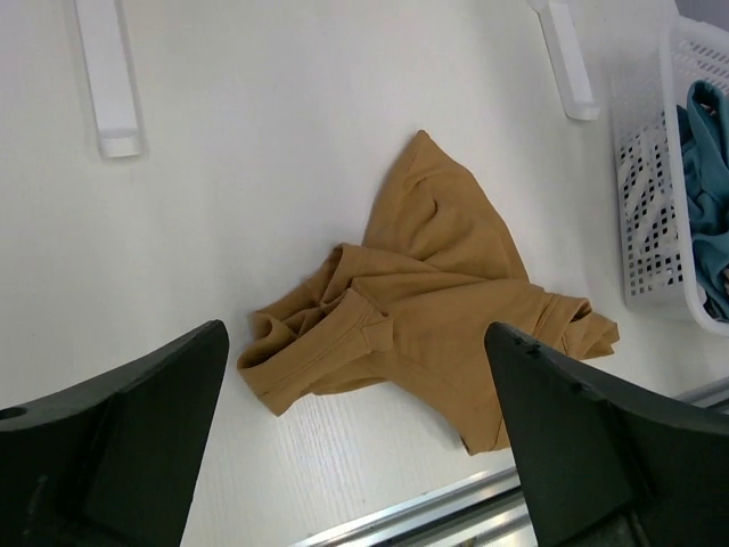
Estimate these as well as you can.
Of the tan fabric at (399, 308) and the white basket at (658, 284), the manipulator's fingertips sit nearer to the tan fabric.
